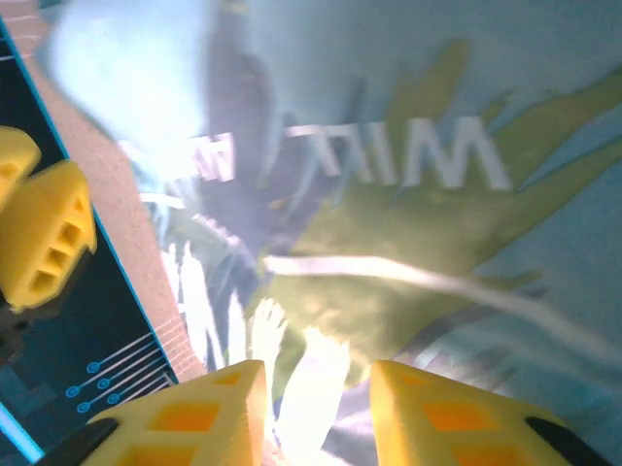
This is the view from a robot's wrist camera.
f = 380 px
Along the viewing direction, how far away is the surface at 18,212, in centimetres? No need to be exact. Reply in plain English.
Looking through the camera, the surface at 18,212 is about 17 centimetres away.

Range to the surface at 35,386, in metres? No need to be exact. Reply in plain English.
The distance from the camera to the surface at 35,386 is 0.53 metres.

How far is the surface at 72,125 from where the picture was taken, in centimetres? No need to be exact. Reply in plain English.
The surface at 72,125 lies at roughly 35 centimetres from the camera.

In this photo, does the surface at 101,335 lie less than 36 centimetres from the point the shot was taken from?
No

